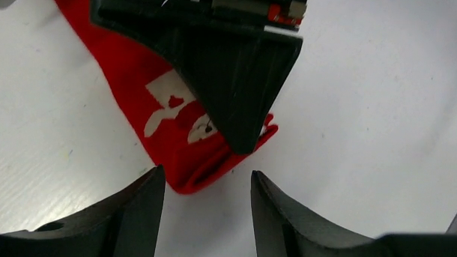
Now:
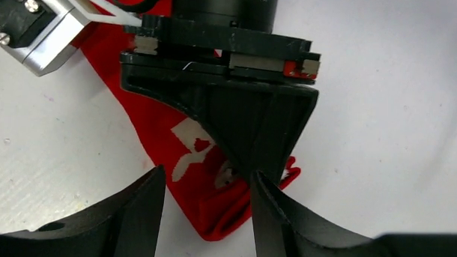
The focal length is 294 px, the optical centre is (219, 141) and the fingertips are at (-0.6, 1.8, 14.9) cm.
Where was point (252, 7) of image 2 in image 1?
out of view
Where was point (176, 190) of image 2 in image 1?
[148, 145]
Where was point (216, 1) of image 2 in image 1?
out of view
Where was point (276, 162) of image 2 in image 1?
[254, 117]
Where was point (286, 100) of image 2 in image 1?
[269, 50]
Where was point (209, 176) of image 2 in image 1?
[182, 132]
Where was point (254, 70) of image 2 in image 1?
[237, 13]
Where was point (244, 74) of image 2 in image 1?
[227, 16]
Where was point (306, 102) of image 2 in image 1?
[289, 52]
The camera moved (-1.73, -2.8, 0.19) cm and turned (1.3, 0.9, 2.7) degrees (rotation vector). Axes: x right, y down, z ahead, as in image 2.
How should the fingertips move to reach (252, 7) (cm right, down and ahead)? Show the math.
Match in image 1: out of view, so can't triangulate
Estimated depth: about 13.6 cm
Right of the camera = (x - centre x) * depth / focal length = (252 - 219) * 13.6 / 294 = 1.5 cm
Down from the camera = (y - centre y) * depth / focal length = (7 - 141) * 13.6 / 294 = -6.2 cm
From the fingertips = (right, down, depth) - fingertips = (1.5, -6.2, 13.6) - (-0.6, 1.8, 14.9) = (2.1, -8.0, -1.3) cm
If I closed now, would that point be between the fingertips? no
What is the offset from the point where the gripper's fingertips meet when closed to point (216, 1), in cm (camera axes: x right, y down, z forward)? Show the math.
Match in image 1: out of view, so can't triangulate
Estimated depth: about 13.3 cm
Right of the camera = (x - centre x) * depth / focal length = (216 - 219) * 13.3 / 294 = -0.1 cm
Down from the camera = (y - centre y) * depth / focal length = (1 - 141) * 13.3 / 294 = -6.3 cm
From the fingertips = (right, down, depth) - fingertips = (-0.1, -6.3, 13.3) - (-0.6, 1.8, 14.9) = (0.5, -8.1, -1.6) cm
If I closed now, would that point be between the fingertips? no
